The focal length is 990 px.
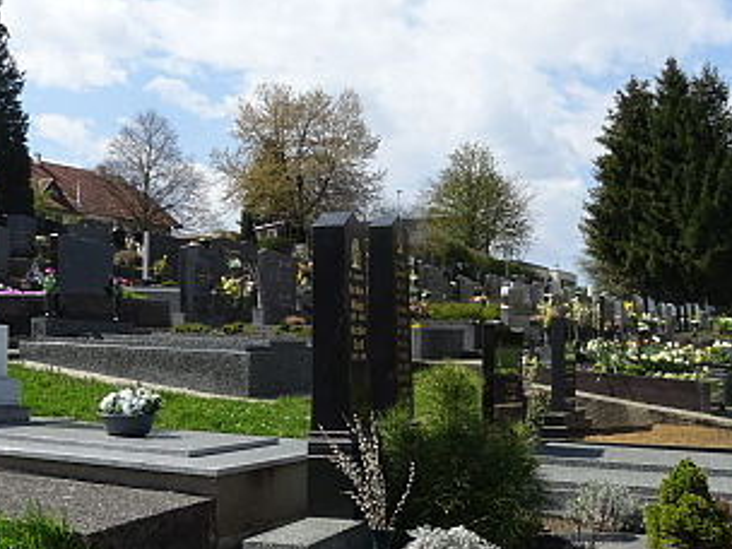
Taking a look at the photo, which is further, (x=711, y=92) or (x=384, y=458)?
(x=711, y=92)

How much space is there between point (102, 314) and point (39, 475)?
478 inches

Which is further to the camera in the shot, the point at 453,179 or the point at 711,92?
the point at 453,179

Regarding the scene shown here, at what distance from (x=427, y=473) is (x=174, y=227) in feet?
199

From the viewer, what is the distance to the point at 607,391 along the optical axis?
15860mm

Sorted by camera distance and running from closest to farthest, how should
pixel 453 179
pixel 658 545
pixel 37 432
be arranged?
pixel 658 545 < pixel 37 432 < pixel 453 179

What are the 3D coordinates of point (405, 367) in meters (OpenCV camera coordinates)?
(0.28, 0.69, 7.29)

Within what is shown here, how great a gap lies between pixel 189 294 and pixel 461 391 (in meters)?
16.3

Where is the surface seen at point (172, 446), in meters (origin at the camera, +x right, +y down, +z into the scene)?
(-1.60, 1.43, 8.01)

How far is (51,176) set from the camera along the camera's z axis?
6981cm

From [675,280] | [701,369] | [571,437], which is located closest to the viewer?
[571,437]

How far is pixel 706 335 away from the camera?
24605 millimetres

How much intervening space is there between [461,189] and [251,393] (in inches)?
1789

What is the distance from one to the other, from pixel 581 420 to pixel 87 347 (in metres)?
7.39

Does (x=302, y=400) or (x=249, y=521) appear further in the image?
(x=302, y=400)

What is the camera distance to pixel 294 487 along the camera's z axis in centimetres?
802

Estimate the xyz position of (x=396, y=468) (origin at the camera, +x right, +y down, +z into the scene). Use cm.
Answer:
(18, 123, 623)

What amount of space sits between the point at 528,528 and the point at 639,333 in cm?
1493

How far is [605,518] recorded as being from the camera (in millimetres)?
7315

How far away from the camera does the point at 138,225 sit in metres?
64.4

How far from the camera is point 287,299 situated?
876 inches

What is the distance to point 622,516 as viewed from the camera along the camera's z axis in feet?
24.1

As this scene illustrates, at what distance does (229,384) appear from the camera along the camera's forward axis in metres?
13.8
